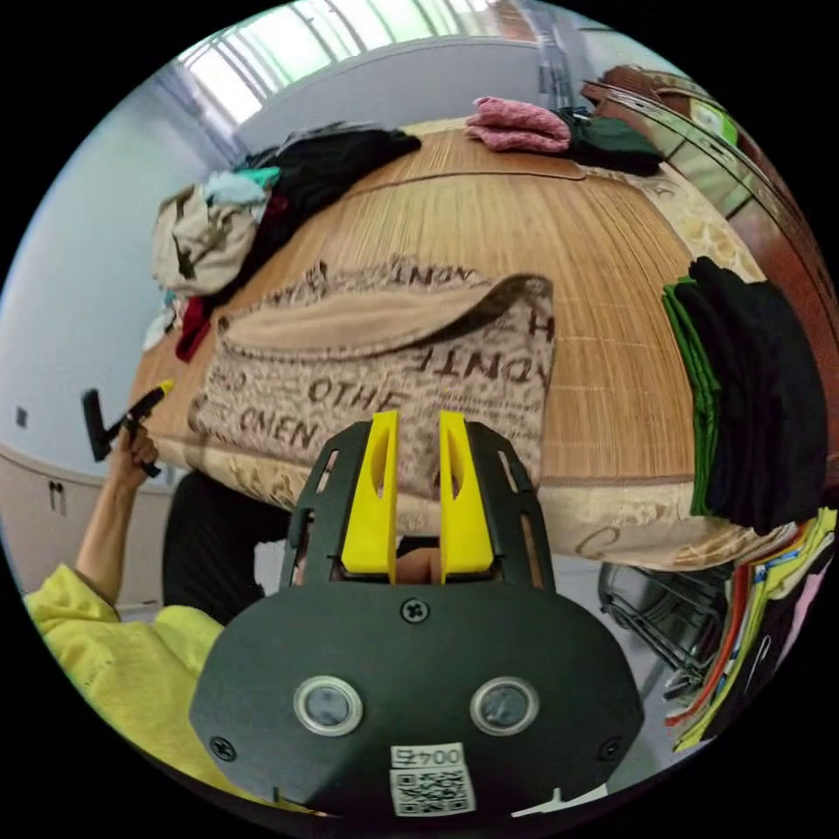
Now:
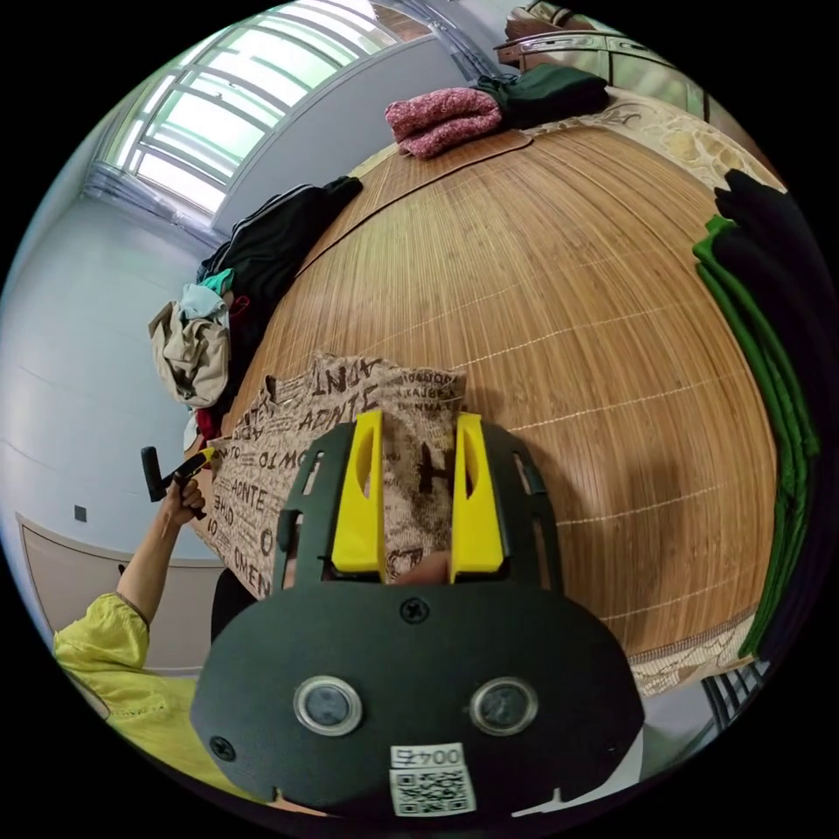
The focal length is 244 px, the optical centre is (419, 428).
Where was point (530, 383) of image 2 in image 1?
[567, 314]
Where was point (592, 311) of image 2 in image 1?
[600, 294]
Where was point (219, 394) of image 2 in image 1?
[224, 284]
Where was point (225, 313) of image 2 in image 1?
[262, 206]
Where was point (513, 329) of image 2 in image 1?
[558, 287]
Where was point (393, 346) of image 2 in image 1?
[473, 271]
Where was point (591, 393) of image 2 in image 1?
[597, 327]
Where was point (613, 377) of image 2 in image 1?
[607, 324]
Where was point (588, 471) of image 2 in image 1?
[596, 359]
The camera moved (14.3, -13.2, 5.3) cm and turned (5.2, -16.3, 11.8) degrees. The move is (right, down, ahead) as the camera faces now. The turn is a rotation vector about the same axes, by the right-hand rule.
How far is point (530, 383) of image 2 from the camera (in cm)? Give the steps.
Same point in image 1: (567, 314)
Lens distortion: too large to triangulate
Estimated depth: about 15.6 cm
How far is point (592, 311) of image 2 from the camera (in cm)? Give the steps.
Same point in image 1: (600, 294)
Lens distortion: too large to triangulate
Estimated depth: about 14.1 cm
